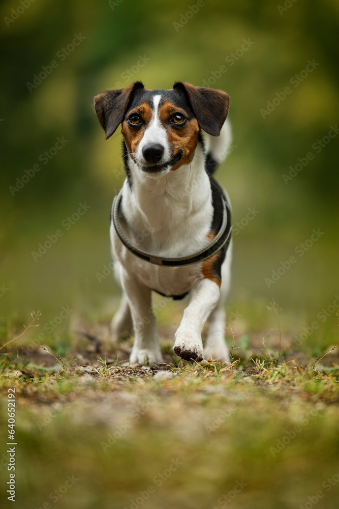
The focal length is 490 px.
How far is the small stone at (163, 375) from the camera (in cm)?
293.7
